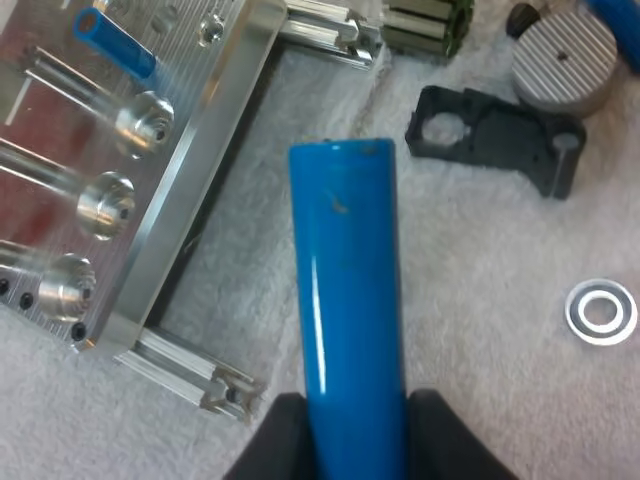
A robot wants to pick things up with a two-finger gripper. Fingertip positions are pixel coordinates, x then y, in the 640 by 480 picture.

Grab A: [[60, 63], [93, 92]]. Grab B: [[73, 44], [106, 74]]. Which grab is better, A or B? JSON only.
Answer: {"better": "A", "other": "blocked"}

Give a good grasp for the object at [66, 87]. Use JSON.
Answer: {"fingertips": [[56, 121], [86, 46]]}

